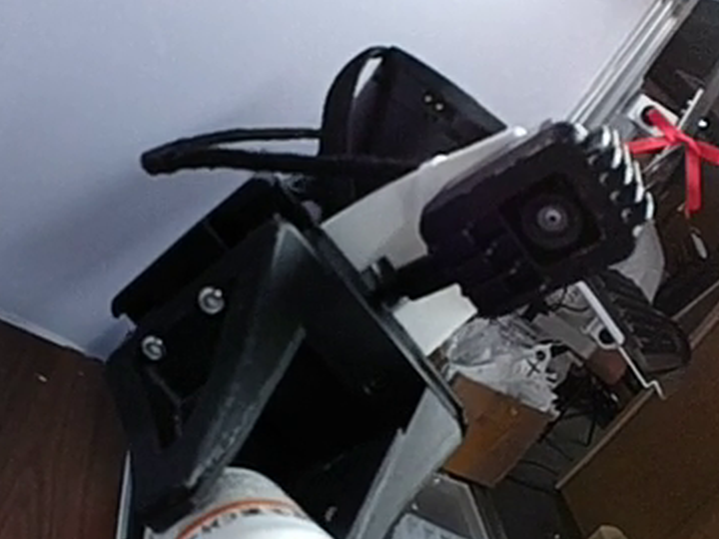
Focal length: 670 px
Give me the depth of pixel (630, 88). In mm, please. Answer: 737mm
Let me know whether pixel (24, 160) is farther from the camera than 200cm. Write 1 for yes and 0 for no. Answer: 0
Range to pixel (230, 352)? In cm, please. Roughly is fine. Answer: 14cm
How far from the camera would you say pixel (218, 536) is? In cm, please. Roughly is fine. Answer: 10cm
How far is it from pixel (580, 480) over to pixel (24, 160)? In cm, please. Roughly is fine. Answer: 306cm
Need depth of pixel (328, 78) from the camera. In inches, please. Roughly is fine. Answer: 28in
